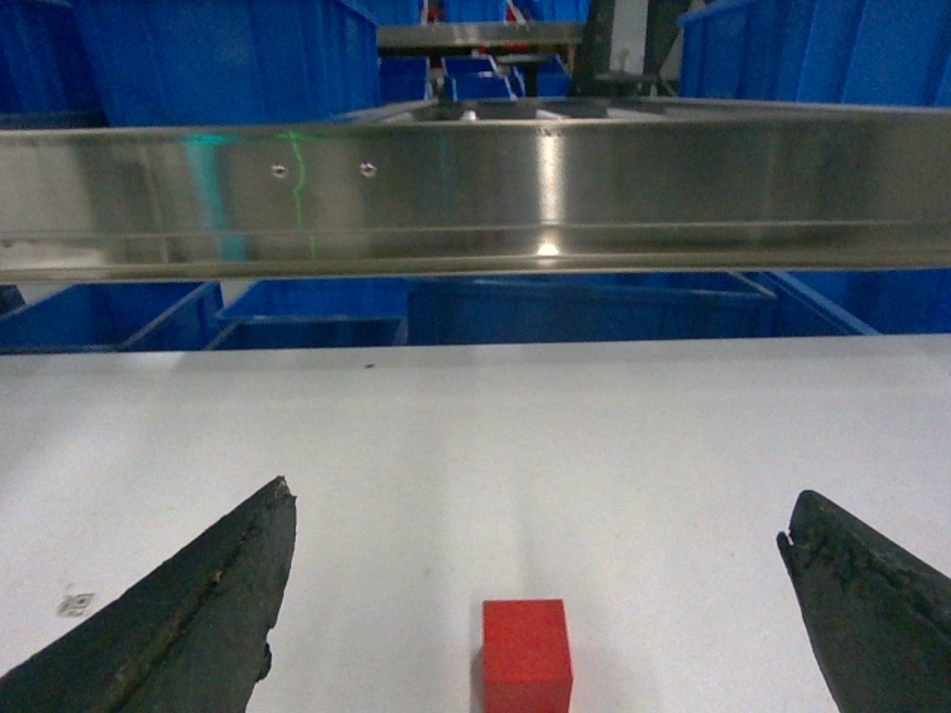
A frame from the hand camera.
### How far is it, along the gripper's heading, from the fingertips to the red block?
Around 68 millimetres.

